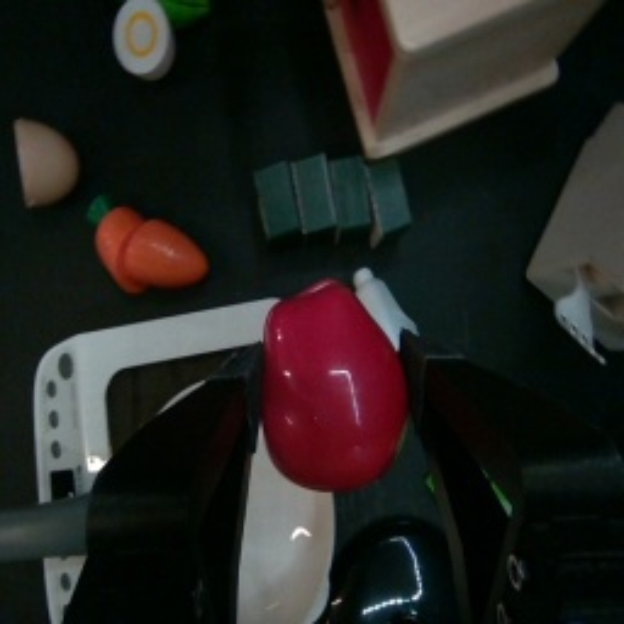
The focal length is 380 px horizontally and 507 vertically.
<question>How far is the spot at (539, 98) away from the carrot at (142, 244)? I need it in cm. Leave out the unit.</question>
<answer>30.1</answer>
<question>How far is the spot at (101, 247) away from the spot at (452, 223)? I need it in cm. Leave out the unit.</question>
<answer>24.5</answer>
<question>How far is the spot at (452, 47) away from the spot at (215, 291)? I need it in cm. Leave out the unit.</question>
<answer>18.6</answer>
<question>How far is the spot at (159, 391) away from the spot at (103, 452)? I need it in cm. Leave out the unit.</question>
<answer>4.3</answer>
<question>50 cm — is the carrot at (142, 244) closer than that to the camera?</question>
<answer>Yes</answer>
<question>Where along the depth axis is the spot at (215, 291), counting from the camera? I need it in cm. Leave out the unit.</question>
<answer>27.4</answer>
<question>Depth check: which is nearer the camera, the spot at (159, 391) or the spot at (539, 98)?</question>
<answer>spot at (159, 391)</answer>
